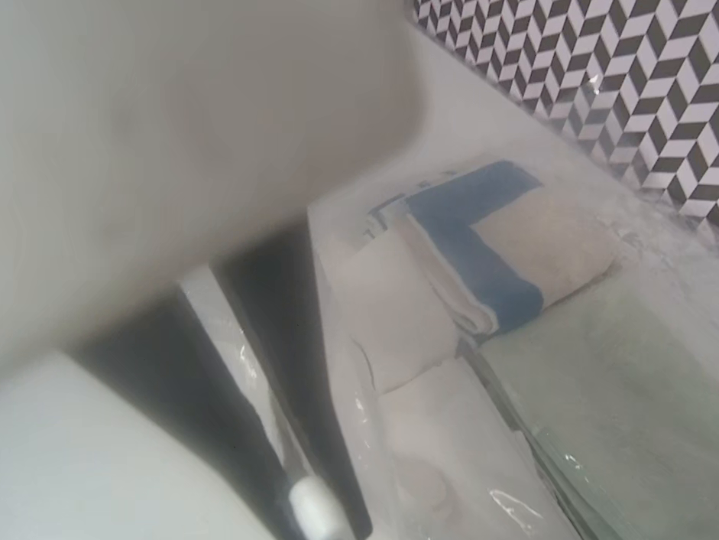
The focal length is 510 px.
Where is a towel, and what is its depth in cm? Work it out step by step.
Pixel: (503, 243)
Opposite edges: (453, 177), (552, 303)
Size in the image = sqrt((552 - 453)**2 + (303 - 177)**2) = 160 px
Real size ~ 16.9 cm
Depth = focal length * real size / size in the image = 510 * 16.9 / 160 = 53.9 cm
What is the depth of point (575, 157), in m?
0.619
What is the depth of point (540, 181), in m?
0.587
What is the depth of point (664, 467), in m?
0.384
